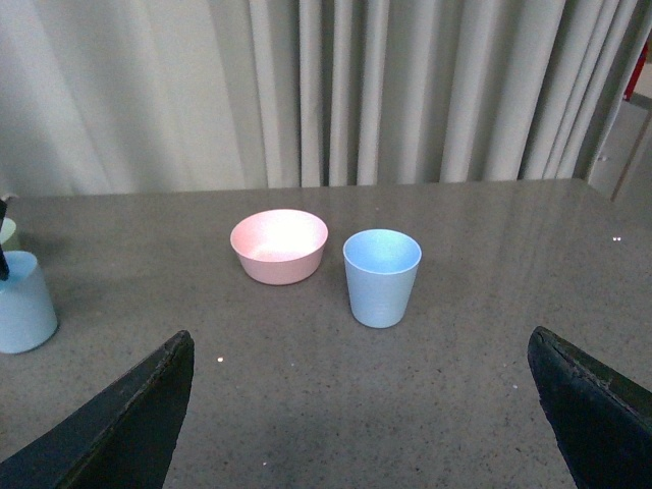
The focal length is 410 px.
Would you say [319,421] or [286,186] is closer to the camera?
[319,421]

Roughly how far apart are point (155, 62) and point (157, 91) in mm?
43

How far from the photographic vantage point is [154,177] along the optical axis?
2.401 feet

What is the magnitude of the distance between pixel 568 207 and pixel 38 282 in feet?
2.43

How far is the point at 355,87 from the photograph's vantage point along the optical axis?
64.4cm

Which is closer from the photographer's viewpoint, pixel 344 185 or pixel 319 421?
pixel 319 421

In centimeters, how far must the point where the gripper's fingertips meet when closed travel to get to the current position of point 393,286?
29.5

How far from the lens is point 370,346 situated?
409 mm

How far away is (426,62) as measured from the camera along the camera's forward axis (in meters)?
0.62

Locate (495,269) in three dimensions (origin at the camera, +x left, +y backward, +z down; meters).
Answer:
(-0.216, -0.516, 0.026)

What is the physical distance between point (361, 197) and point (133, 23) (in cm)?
43.1

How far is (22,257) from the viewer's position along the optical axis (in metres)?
0.41

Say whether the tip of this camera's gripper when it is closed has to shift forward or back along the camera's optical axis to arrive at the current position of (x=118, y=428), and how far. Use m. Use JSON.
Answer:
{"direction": "back", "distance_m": 0.032}

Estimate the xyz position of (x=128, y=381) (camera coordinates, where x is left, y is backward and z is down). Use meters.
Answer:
(0.038, -0.078, 0.026)

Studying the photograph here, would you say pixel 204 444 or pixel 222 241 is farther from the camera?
pixel 222 241

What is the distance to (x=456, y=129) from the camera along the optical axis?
683mm

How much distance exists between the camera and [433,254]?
54.7 cm

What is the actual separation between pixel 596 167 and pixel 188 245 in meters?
0.70

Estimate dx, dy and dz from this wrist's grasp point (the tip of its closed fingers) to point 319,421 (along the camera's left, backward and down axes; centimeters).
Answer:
(1.4, -23.9, 12.2)

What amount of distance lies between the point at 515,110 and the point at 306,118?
13.33 inches

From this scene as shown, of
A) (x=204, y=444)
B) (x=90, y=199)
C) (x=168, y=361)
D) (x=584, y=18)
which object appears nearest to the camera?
(x=168, y=361)

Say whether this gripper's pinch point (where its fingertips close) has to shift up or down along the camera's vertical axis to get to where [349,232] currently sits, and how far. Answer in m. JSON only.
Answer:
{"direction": "up", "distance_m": 0.047}

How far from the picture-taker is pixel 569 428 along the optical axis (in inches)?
3.35

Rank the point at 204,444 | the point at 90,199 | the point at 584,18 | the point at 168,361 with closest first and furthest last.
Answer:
1. the point at 168,361
2. the point at 204,444
3. the point at 584,18
4. the point at 90,199

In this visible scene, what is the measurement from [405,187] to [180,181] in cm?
40.9

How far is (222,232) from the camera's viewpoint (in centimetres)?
60.3

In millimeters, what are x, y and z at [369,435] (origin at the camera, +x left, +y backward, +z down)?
(-35, -327, 151)
